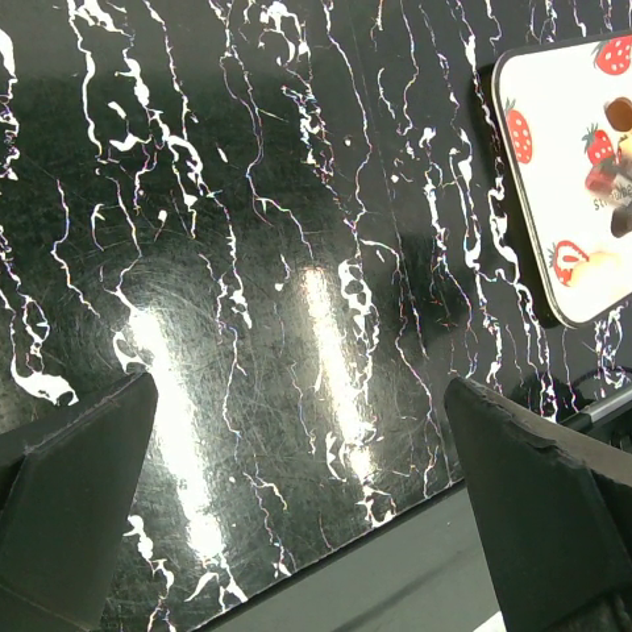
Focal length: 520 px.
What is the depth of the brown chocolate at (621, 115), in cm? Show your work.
True span ≈ 3.8 cm
Edges: (621, 98), (621, 132)
Apparent span = 132 − 98 = 34 px
Depth = focal length × true span ÷ apparent span = 520 × 3.8 ÷ 34 = 58.1 cm
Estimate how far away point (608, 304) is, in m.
0.519
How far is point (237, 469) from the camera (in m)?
0.340
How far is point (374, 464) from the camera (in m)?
0.393
